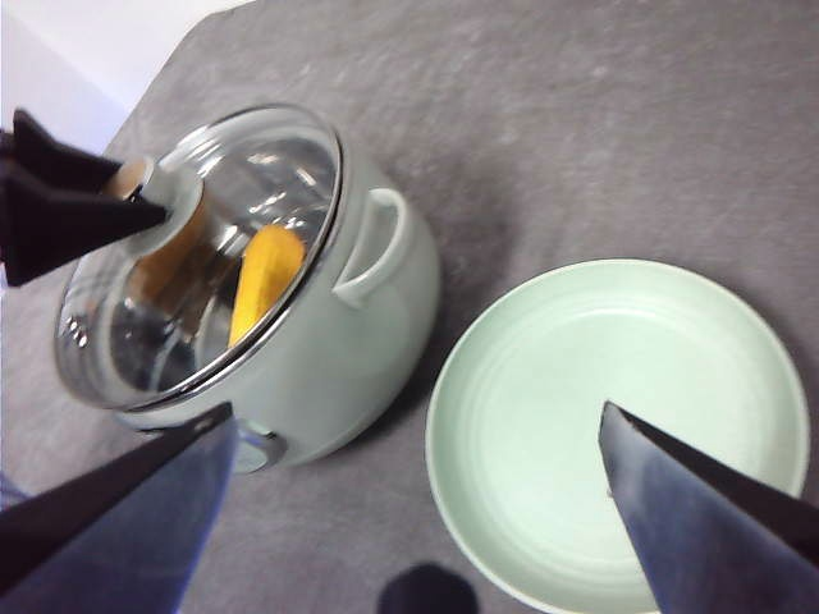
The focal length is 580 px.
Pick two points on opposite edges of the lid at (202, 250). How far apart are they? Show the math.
Real span ≈ 22.8 cm
Edge pixels: (111, 407), (288, 106)
Apparent span = √((288 - 111)² + (407 - 106)²) = 349 px
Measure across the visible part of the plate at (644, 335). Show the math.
Real span ≈ 19.8 cm
Edge pixels: (462, 548), (752, 311)
Apparent span = √((752 - 462)² + (548 - 311)²) = 375 px
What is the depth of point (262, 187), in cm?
46.2
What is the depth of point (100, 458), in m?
0.550
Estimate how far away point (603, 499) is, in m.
0.312
